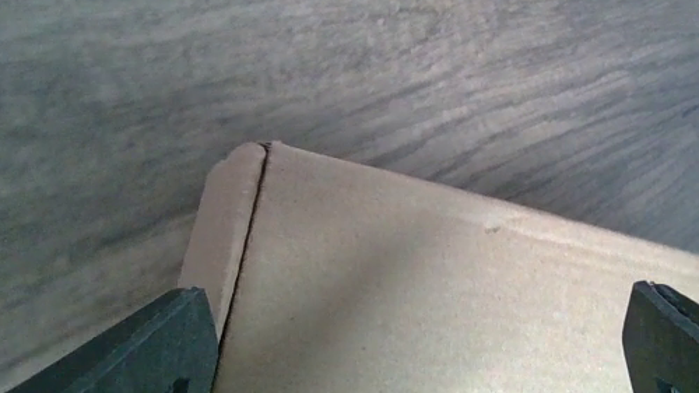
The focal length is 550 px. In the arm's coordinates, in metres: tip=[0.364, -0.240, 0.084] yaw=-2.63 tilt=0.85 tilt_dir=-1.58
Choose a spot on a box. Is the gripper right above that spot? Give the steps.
Box: pixel (400, 312)
Going straight down, the gripper lands at: (361, 313)
Offset right in the picture ≈ 0.010 m
Offset up in the picture ≈ -0.001 m
Picture right, in the arm's axes = (cos(yaw), sin(yaw)) = (cos(-2.63), sin(-2.63)) = (-0.872, -0.490)
Picture up, in the arm's axes = (-sin(yaw), cos(yaw)) = (0.490, -0.872)
Move = offset right × picture right + offset up × picture up = 0.010 × (-0.872, -0.490) + (-0.001) × (0.490, -0.872) = (-0.009, -0.004) m
Goal = tip + move = (0.364, -0.240) + (-0.009, -0.004) = (0.355, -0.244) m
Length of the move = √((-0.009)² + (-0.004)²) = 0.010 m
Lined up (within 0.02 m)? 0.010 < 0.02, so yes
